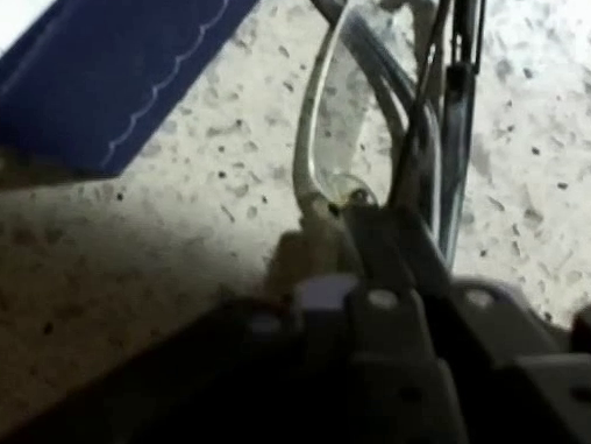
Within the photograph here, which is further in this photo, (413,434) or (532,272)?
(532,272)

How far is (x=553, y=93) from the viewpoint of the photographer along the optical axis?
201 mm

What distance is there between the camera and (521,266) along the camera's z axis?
0.682 ft

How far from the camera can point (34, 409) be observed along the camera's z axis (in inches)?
8.61

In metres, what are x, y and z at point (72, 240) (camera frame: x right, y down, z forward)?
(-0.056, 0.005, 0.212)

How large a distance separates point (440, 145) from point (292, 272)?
0.047 meters

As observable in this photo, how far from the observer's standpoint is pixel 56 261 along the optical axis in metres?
0.213

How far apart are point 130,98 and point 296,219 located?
0.167 ft

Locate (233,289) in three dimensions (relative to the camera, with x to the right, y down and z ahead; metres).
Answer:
(-0.016, 0.017, 0.212)

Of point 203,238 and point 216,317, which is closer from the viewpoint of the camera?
point 216,317

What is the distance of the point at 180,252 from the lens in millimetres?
211

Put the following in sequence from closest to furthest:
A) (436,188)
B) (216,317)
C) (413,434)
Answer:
(413,434)
(216,317)
(436,188)

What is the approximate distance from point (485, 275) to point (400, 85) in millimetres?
50

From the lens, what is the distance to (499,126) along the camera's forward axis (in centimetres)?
20.3

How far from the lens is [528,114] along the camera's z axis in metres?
0.202

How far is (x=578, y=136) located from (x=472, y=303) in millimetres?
89

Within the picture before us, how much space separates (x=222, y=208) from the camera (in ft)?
0.685

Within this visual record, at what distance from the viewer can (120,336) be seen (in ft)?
0.704

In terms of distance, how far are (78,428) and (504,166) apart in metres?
0.135

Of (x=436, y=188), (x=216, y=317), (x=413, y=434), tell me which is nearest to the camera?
(x=413, y=434)

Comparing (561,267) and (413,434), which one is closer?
(413,434)

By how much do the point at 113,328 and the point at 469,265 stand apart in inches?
3.50

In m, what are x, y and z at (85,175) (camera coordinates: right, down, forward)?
(-0.053, -0.012, 0.209)
